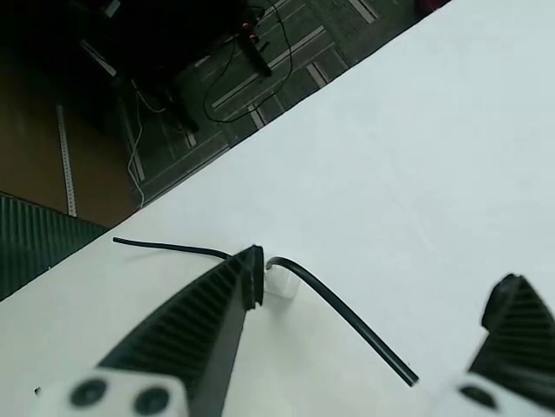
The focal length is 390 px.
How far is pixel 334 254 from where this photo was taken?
30.4cm

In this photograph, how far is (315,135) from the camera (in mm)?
346

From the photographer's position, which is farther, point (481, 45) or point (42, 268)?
point (42, 268)

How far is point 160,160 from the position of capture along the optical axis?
60.03 inches

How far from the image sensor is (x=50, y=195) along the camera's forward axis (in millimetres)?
1136

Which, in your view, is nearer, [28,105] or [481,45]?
[481,45]

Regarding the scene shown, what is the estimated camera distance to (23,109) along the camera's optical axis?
4.038ft

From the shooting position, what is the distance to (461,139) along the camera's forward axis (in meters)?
0.292

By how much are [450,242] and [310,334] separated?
120 millimetres

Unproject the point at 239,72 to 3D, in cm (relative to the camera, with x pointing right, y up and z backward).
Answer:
(-17.5, 52.0, -149.7)

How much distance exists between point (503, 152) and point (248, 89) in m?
1.274

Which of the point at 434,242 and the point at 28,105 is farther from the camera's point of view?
the point at 28,105

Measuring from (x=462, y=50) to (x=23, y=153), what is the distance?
1.210 m

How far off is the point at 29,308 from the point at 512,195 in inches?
18.72

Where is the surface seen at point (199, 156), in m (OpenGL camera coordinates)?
(-0.320, 0.192, -1.449)

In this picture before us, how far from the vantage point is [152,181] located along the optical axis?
1.507 m

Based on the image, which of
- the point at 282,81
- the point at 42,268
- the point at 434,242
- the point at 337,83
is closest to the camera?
the point at 434,242

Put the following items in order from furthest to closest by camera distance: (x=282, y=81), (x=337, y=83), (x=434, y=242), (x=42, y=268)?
(x=282, y=81) → (x=42, y=268) → (x=337, y=83) → (x=434, y=242)

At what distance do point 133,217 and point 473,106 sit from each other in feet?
1.080

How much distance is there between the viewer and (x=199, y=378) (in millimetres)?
83

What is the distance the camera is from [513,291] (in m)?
0.109

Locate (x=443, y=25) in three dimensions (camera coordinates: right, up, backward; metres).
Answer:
(0.132, 0.153, -0.329)
